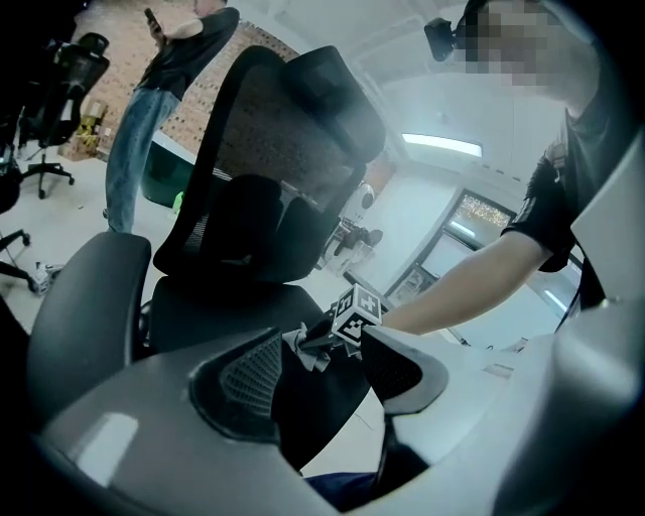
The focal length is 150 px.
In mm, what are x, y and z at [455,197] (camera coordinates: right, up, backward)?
(2202, 982, -1959)

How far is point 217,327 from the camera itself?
0.278 metres

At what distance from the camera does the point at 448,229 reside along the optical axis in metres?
2.131

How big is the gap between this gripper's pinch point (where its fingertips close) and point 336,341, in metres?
0.202

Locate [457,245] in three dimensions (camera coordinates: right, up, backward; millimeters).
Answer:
(2233, 178, -2038)

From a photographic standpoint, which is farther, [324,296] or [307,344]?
[324,296]

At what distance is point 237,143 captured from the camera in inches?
9.68

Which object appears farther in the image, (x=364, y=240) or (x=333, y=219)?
(x=364, y=240)

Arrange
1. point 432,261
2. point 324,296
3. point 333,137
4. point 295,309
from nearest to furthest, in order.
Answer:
point 333,137, point 295,309, point 324,296, point 432,261

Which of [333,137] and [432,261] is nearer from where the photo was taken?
[333,137]

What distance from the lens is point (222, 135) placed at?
21.8cm

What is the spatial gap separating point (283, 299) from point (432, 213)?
268.7 cm

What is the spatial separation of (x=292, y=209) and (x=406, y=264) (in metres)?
2.507

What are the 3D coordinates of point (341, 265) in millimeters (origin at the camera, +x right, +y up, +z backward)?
(333, -165, -2644)

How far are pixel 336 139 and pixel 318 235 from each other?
30.8 cm

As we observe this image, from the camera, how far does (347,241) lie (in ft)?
8.041

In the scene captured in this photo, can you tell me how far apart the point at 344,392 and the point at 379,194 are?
3.357 m

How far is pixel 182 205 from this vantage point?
8.84 inches

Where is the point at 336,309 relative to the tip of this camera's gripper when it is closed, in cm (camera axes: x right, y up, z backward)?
(2.0, -5.4, -18.3)

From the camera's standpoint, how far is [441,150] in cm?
182.9

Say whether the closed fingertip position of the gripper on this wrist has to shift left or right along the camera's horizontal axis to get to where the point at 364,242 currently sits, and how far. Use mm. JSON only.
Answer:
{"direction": "right", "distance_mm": 681}

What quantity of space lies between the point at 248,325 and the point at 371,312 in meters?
0.289

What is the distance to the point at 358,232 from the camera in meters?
2.388

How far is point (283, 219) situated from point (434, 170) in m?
3.180

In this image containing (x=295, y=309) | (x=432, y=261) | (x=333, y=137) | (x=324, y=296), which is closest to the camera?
(x=333, y=137)

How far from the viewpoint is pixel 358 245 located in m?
2.469

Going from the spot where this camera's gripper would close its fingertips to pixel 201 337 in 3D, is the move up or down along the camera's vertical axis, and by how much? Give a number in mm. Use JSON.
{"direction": "down", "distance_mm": 108}
